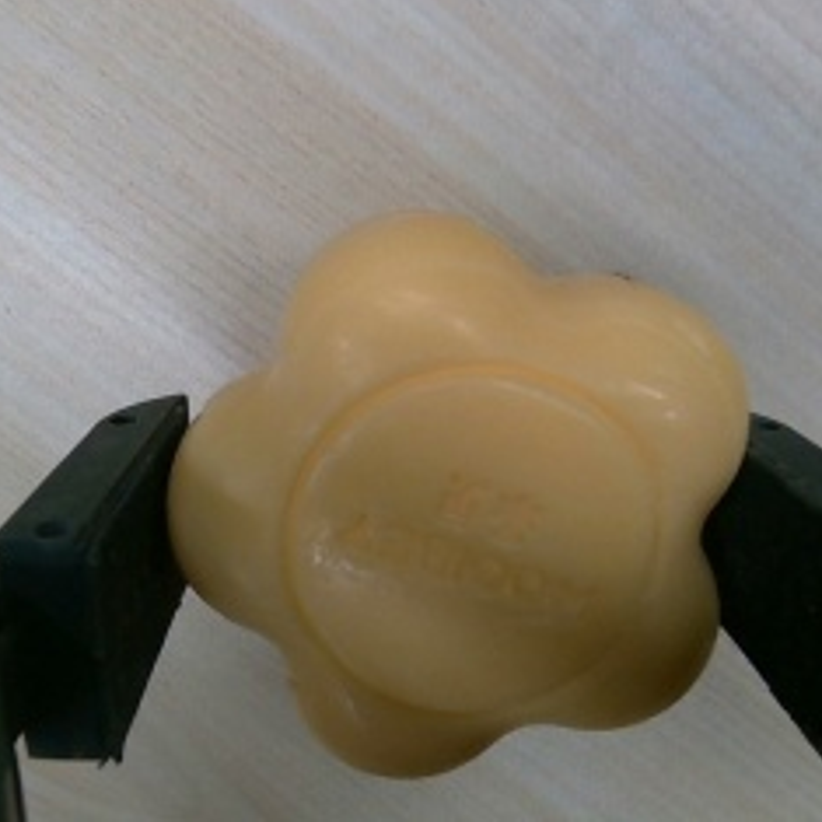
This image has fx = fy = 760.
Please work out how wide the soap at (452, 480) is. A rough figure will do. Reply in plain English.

The physical width of the soap at (452, 480) comes out to 6 centimetres.

